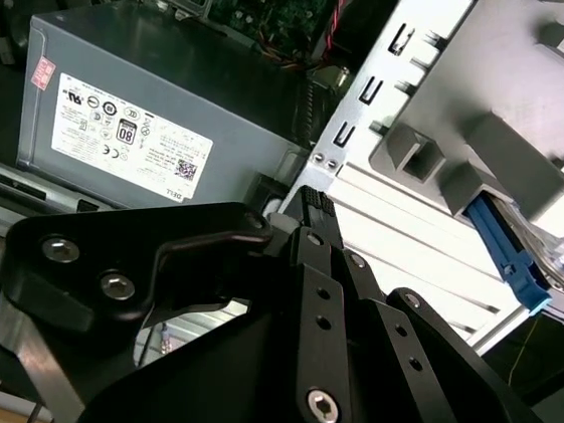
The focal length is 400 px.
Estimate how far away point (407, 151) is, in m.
0.32
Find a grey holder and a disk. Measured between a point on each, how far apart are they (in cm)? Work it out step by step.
Grey holder: at (489, 152), depth ≈ 30.9 cm
Disk: at (509, 251), depth ≈ 28.0 cm
Offset across the image ≈ 7.7 cm
Depth offset = 30.9 - 28.0 = 2.9 cm
Total distance = √(offset across the image² + depth offset²) = √(7.7² + 2.9²) = 8.2 cm
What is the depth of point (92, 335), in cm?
6.9
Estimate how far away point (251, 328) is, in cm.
8.5
